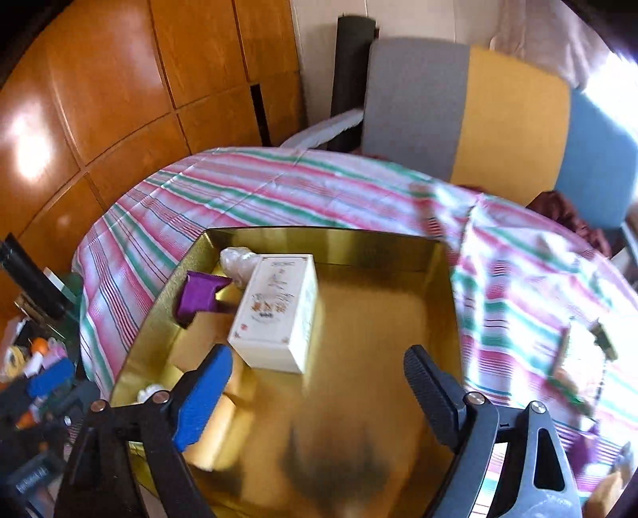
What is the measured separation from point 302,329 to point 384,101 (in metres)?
0.898

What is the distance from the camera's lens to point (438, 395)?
0.075 metres

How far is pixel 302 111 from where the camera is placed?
1.147 meters

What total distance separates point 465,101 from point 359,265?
0.760m

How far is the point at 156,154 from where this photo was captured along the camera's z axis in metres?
0.660

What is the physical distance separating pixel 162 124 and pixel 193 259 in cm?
75.5

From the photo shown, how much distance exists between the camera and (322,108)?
1127 mm

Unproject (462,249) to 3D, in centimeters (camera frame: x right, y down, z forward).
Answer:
(17.0, -3.4, 25.1)

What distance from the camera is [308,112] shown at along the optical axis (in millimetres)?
1184

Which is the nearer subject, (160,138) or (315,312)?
(315,312)

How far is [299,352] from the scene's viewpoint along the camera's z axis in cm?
19.0

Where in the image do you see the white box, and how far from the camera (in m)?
(279, 310), 0.187 m

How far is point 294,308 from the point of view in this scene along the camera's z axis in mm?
187

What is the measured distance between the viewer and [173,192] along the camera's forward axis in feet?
1.594

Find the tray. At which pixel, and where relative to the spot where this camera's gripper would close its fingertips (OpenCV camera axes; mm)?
(319,235), offset (1, -82, 123)

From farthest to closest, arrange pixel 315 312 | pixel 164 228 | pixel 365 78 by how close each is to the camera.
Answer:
pixel 365 78 → pixel 164 228 → pixel 315 312

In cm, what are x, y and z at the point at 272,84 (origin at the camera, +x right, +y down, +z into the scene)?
(-21.7, -94.1, 89.5)

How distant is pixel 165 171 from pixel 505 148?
1.087m

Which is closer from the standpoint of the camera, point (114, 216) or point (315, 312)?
point (315, 312)
